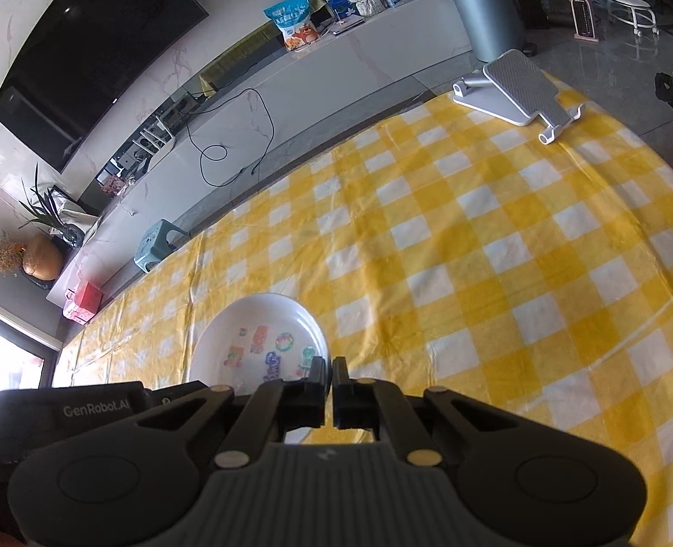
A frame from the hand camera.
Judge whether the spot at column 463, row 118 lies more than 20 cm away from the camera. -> Yes
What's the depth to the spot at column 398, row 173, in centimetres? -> Approximately 31 cm
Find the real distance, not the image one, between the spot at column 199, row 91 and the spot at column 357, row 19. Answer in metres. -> Approximately 0.83 m
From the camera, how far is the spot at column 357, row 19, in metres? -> Approximately 1.07 m
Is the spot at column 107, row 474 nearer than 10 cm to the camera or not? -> Yes
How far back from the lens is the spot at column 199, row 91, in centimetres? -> Approximately 136 cm
